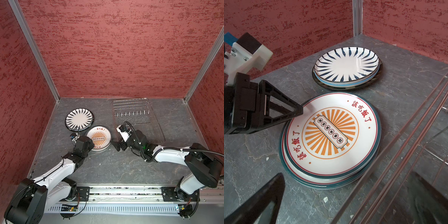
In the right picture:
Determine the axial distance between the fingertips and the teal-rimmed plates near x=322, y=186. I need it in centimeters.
5.6 cm.

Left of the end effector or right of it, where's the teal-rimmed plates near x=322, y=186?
Left.

